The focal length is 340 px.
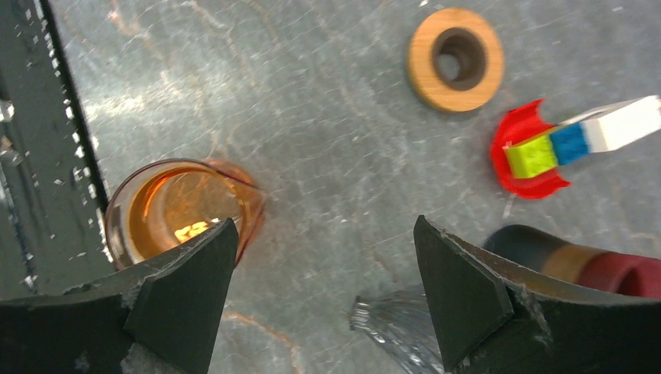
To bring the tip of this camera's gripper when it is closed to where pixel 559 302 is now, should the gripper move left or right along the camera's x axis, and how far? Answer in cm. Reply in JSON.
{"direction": "right", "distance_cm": 4.1}

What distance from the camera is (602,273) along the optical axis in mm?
245

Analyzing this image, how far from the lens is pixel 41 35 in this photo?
0.272 metres

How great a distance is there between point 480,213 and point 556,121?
141 millimetres

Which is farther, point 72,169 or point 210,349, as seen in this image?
point 72,169

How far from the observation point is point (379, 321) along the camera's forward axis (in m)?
0.334

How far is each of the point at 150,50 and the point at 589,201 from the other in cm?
48.6

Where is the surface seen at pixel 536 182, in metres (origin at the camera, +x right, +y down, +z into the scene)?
(0.213, -0.006, 0.343)

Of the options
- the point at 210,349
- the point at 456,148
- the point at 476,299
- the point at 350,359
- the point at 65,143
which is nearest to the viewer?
the point at 476,299

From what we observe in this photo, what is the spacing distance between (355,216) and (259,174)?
10.0 cm

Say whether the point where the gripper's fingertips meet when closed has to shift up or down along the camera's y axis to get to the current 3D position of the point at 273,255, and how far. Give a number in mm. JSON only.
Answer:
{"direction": "down", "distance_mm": 45}

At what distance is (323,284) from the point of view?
322 millimetres

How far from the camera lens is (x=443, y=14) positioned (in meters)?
0.320

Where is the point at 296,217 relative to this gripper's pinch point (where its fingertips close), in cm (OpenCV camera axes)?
(-2.9, 1.1, 16.7)

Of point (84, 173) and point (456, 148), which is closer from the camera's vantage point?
point (84, 173)

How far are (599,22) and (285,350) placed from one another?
49.9 centimetres

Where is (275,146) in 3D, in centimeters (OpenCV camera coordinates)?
(-4.9, -3.8, 31.2)

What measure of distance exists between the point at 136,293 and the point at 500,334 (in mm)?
81

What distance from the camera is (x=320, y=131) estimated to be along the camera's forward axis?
321mm

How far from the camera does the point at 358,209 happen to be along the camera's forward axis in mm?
329

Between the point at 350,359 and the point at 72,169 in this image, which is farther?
the point at 350,359

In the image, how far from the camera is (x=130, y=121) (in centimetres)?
28.6

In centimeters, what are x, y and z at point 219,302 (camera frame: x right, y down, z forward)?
(-4.0, 4.2, 12.3)

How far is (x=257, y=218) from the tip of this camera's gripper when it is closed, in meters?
0.171

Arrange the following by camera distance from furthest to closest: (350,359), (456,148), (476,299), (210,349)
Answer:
1. (456,148)
2. (350,359)
3. (210,349)
4. (476,299)

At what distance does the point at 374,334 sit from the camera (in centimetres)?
33.3

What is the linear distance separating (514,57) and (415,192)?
0.188 m
